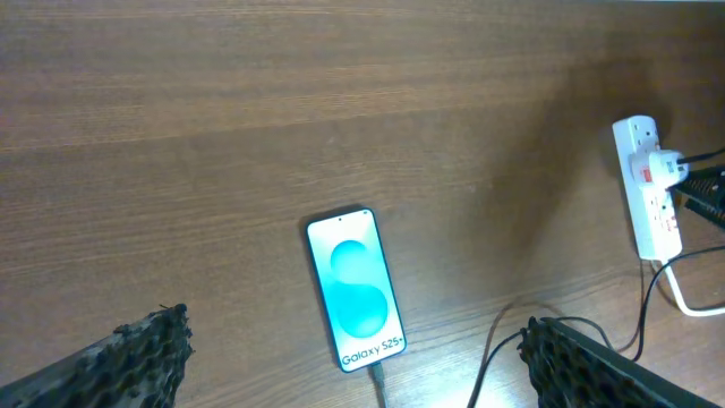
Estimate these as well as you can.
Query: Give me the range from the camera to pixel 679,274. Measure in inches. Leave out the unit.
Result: 21.9
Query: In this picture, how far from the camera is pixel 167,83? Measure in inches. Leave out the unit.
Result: 14.0
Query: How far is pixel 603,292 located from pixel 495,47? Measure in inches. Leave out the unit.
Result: 14.4
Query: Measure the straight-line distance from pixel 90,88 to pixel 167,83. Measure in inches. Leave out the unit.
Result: 2.5
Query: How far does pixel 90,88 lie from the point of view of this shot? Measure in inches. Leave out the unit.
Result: 13.1
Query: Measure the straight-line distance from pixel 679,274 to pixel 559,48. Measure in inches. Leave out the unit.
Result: 15.4
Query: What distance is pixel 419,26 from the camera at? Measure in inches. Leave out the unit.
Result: 17.9
